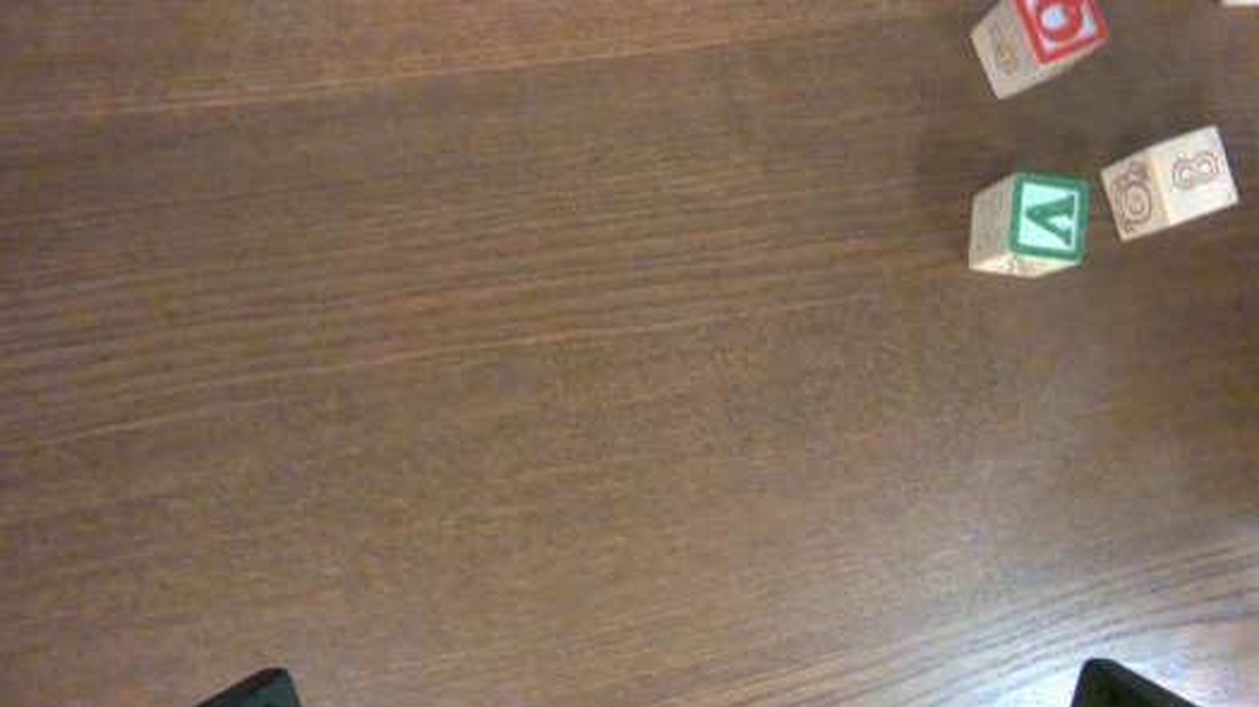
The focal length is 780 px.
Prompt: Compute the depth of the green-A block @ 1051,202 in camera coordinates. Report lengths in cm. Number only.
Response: 28.3

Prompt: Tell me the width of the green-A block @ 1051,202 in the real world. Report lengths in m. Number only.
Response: 0.028

